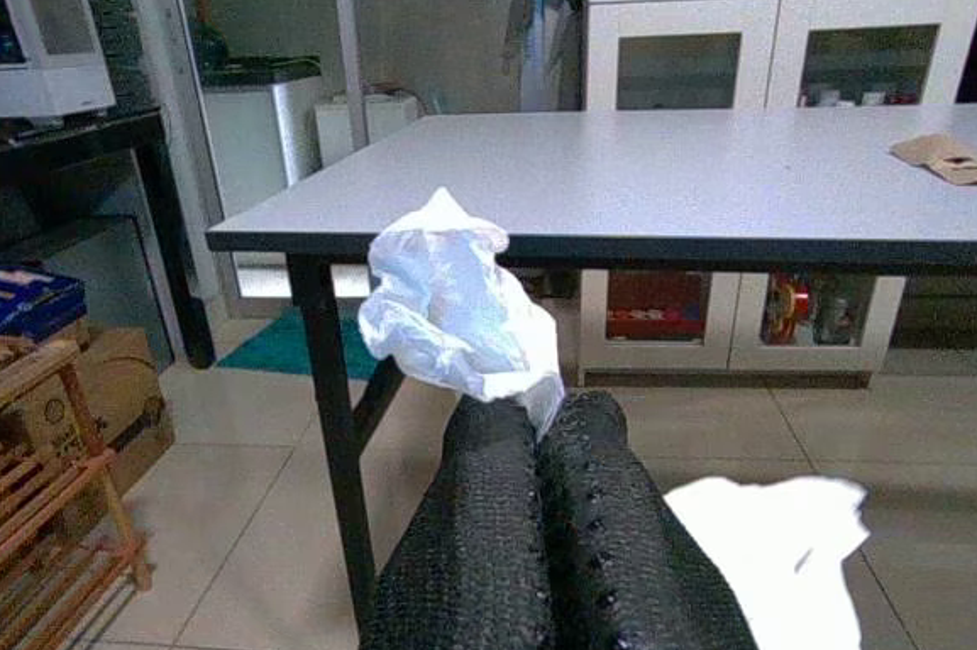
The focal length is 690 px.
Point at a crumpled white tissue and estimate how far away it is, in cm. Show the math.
Pixel: (449, 305)
Opposite edges: (370, 254), (556, 347)
Size in pixels = √((556 − 370)² + (347 − 254)²) = 208 px
Physical size ≈ 3.1 cm
Distance = focal length × physical size ÷ size in pixels = 690 × 3.1 ÷ 208 = 10.3 cm
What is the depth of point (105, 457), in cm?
102.2
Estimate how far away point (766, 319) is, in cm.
156.9
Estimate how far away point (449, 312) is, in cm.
9.4
